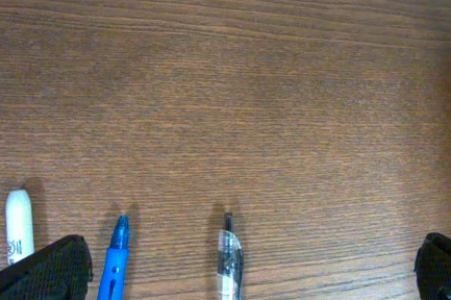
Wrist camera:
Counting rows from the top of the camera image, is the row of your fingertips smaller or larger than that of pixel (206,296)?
The row number is smaller for the fingertips.
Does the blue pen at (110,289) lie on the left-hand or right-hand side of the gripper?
Going by the photo, left.
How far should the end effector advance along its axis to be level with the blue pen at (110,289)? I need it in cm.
The blue pen at (110,289) is 4.8 centimetres ahead.
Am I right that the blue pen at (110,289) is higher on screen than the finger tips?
No.
